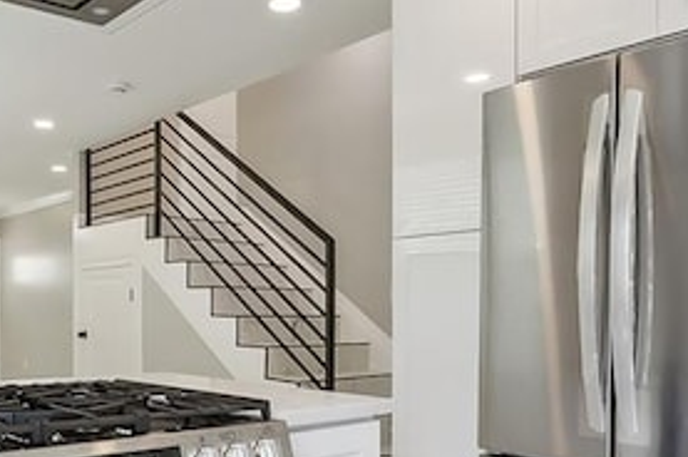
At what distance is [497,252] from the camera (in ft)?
7.46

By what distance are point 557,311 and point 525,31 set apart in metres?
0.91

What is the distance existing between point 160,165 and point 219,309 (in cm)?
142

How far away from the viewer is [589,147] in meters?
2.07

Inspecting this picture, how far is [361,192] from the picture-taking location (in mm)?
5507

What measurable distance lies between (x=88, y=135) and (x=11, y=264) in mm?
4293

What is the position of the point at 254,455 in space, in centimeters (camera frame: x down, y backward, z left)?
(43, -134, 17)

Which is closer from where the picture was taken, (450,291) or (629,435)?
(629,435)

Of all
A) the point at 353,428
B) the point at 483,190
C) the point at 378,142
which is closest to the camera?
the point at 353,428

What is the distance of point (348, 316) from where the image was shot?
5.38m

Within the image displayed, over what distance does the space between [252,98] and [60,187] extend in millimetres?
2802

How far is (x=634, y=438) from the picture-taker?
193 cm

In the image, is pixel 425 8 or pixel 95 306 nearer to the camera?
pixel 425 8

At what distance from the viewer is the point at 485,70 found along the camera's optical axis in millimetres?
2592

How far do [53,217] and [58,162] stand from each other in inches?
78.3

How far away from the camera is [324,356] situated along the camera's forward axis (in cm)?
480

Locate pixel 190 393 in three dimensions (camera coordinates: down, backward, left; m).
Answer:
(0.39, -1.67, 0.36)

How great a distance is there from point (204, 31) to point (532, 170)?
2.13 metres

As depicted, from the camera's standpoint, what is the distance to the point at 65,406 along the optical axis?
1369 millimetres

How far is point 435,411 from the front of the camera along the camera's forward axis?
2.55 m

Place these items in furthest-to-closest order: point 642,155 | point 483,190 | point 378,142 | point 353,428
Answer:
point 378,142
point 483,190
point 642,155
point 353,428

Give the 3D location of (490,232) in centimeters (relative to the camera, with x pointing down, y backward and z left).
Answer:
(2, -231, -41)

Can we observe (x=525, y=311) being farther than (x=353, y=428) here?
Yes
